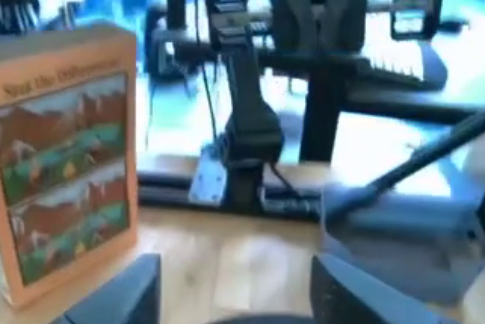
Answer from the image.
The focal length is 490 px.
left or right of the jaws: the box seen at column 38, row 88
Left
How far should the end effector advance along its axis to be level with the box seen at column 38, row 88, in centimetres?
39.3 cm
